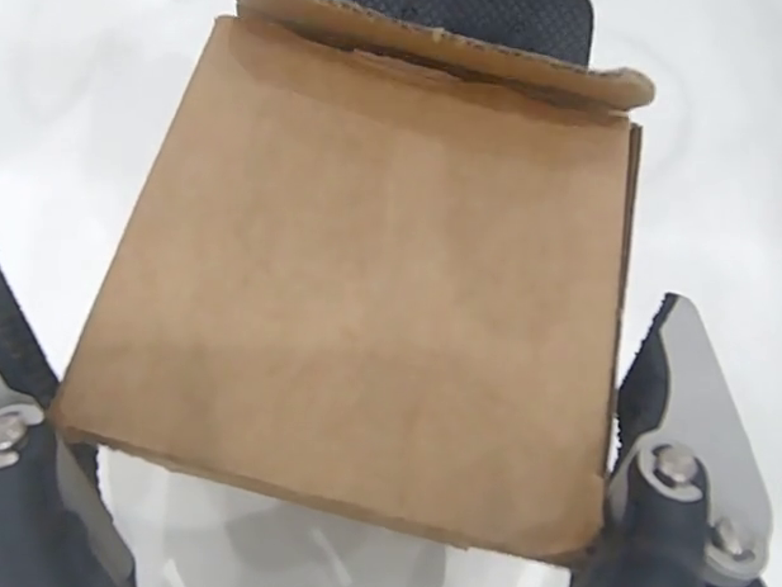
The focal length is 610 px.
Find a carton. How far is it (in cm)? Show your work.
Position in the image: (360, 302)
Endpoints: (138, 199), (619, 329)
Size in pixels = √((619 - 138)² + (329 - 199)²) = 498 px
Physical size ≈ 8.1 cm
Distance from the camera = focal length × physical size / size in pixels = 610 × 8.1 / 498 = 9.9 cm
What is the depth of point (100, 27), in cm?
21.2
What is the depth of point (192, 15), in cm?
21.7
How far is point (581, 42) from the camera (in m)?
0.142
